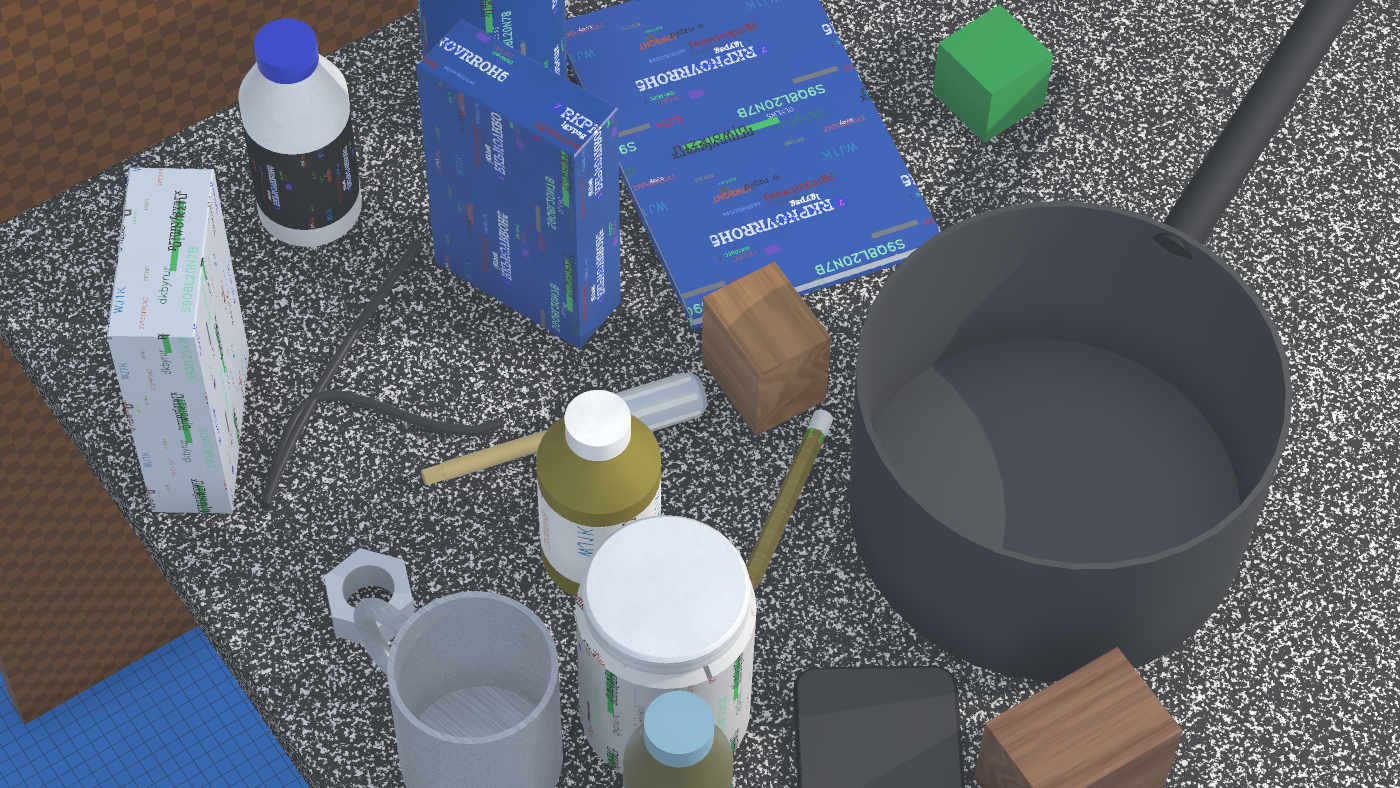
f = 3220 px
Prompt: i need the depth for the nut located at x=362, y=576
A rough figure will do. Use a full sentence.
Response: The estimated depth of the nut located at x=362, y=576 from the camera is 5 ft.

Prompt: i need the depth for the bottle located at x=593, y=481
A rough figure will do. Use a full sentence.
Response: The estimated depth of the bottle located at x=593, y=481 from the camera is 5 ft.

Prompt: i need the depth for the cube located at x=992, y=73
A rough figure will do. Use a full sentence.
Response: The estimated depth of the cube located at x=992, y=73 from the camera is 5 ft.

